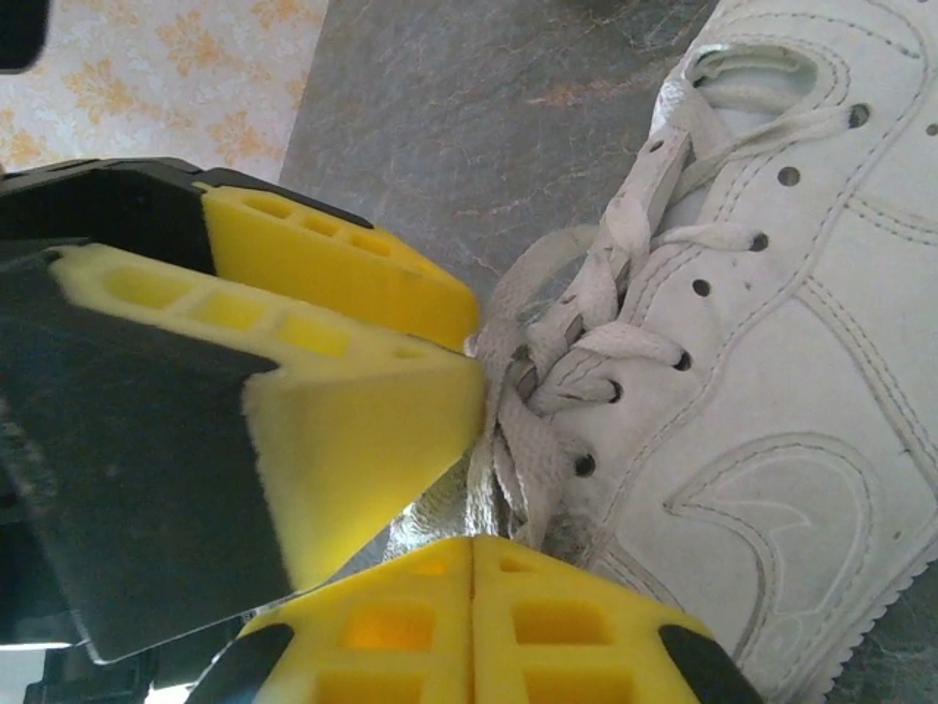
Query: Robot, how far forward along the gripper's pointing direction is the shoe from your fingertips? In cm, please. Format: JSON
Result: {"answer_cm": 1.5}
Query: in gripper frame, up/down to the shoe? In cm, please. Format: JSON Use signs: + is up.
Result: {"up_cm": 1.6}
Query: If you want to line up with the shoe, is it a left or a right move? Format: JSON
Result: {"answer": "right"}
